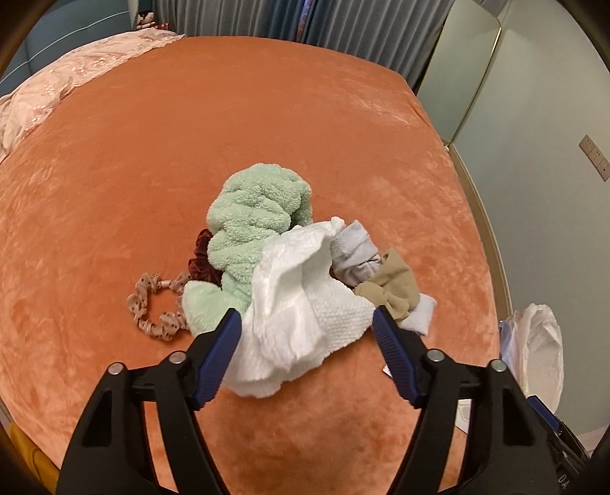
[request] is pixel [463, 297] more distant from the lens than pixel [323, 294]
True or false?
[reply] true
[request] Is it pixel [437, 74] or pixel [158, 119] that's closer to the camera?
[reply] pixel [158, 119]
[request] Is distance camera to pixel [228, 193] smaller than 3 inches? True or false?
[reply] false
[request] Could you estimate how far pixel [296, 100] is from the camera?
[reply] 18.6 inches
[request] Say the depth of pixel [167, 88].
[reply] 17.3 inches
